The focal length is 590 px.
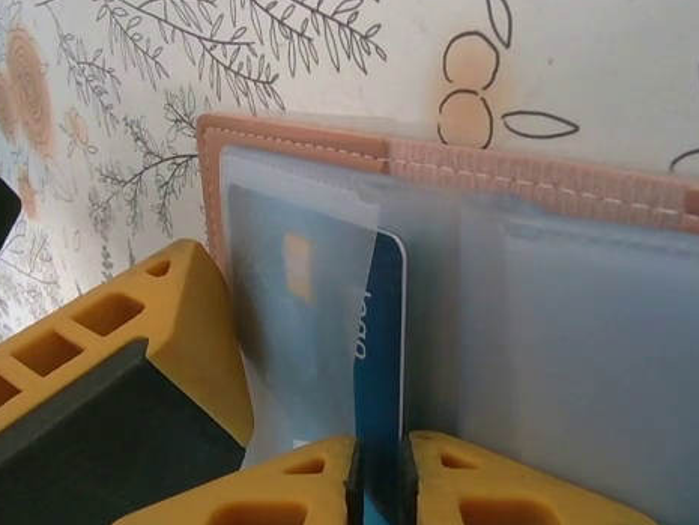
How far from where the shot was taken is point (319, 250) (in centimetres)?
10.7

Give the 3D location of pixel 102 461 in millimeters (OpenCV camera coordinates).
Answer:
(-37, 30, 92)

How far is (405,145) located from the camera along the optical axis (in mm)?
89

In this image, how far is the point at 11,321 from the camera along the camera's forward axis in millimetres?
361

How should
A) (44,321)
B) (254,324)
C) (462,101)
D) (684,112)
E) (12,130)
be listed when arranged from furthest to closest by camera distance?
(12,130) → (254,324) → (44,321) → (462,101) → (684,112)

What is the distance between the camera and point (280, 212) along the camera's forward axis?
113 millimetres

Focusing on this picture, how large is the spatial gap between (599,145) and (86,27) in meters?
0.153

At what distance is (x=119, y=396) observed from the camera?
9.1cm

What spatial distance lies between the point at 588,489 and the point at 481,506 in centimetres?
1.7

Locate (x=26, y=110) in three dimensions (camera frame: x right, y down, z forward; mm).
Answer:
(-123, -58, 229)

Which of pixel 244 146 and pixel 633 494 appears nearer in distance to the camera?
pixel 633 494

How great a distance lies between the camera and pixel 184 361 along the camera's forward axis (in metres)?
0.101

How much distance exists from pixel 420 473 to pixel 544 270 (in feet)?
0.100

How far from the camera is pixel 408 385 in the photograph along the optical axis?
3.83 inches

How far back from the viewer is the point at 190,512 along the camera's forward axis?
6.9 centimetres

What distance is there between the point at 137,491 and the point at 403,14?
3.36 inches

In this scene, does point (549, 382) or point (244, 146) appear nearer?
point (549, 382)

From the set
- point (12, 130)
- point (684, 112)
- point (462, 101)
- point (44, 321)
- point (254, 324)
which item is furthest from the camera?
point (12, 130)

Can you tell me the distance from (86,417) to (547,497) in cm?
6.4

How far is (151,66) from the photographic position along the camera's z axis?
14.5cm

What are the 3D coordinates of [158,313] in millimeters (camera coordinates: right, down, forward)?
(-33, 9, 104)

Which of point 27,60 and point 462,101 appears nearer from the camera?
point 462,101

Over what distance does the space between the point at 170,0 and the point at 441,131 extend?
0.262ft
